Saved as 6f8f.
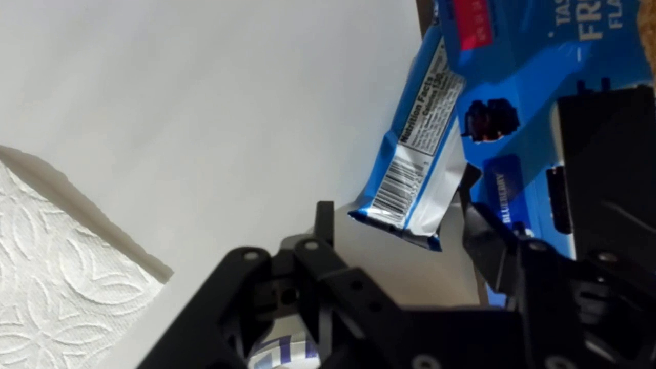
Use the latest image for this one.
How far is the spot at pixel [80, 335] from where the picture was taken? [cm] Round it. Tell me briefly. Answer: The spot at pixel [80, 335] sits about 19 centimetres away.
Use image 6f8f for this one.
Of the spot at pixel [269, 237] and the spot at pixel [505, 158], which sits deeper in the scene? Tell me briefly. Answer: That's the spot at pixel [269, 237].
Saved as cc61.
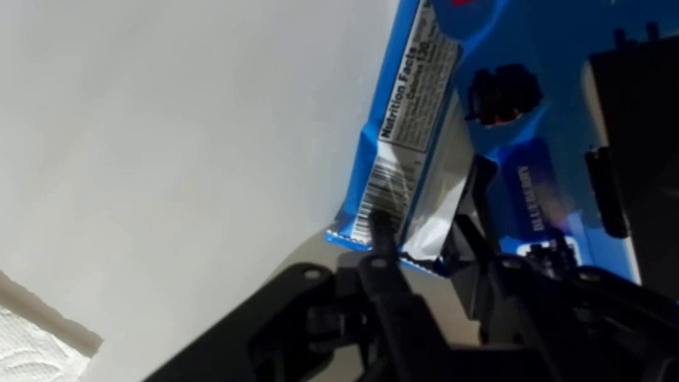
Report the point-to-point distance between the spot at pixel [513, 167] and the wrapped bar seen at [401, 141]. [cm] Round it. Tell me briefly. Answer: ~4 centimetres
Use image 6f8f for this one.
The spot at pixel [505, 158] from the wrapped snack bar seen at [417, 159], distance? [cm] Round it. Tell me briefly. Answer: Straight line: 4 centimetres.
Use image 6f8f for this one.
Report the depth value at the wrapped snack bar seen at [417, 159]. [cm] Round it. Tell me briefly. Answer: I'd estimate 18 centimetres.
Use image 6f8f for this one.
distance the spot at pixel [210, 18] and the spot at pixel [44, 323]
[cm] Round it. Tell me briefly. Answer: That's roughly 17 centimetres.
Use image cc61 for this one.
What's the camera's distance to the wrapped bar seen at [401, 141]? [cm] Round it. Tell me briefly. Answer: Close to 16 centimetres.
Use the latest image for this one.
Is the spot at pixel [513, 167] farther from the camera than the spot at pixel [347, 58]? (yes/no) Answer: No
